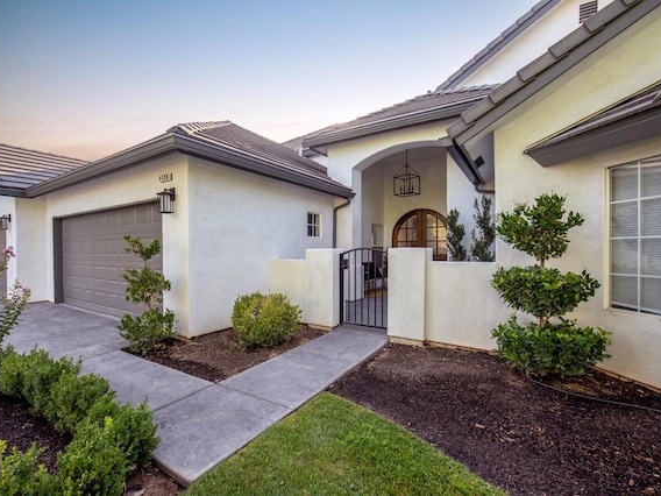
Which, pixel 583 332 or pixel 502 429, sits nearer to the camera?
pixel 502 429

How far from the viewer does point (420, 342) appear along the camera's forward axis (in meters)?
5.73

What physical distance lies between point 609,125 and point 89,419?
18.7 ft

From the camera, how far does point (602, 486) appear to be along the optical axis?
2404 millimetres

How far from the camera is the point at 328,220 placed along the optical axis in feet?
33.2

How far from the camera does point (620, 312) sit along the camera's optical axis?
4105mm

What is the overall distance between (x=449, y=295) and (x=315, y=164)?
7821 millimetres

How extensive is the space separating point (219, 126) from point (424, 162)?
7679 mm

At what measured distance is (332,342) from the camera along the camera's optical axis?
19.2 feet

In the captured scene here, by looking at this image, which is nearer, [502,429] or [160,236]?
[502,429]

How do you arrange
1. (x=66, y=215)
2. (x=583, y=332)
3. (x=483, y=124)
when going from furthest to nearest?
(x=66, y=215)
(x=483, y=124)
(x=583, y=332)

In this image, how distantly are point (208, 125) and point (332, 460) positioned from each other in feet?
28.8

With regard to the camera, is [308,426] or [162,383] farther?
[162,383]

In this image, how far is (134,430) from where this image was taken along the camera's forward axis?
240cm

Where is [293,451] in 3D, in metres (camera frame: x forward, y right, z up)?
(2.70, -0.32, -1.72)

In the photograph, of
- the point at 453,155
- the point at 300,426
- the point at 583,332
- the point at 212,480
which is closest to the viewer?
the point at 212,480

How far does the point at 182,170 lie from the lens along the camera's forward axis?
19.3 ft

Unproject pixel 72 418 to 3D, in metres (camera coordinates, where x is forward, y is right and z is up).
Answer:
(2.63, -2.20, -1.45)

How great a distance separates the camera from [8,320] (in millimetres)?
3899

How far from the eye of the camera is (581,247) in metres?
4.44

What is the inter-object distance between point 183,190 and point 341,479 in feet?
17.4

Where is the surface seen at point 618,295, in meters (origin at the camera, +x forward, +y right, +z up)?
(4.20, 3.66, -0.60)

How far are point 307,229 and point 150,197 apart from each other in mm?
4105
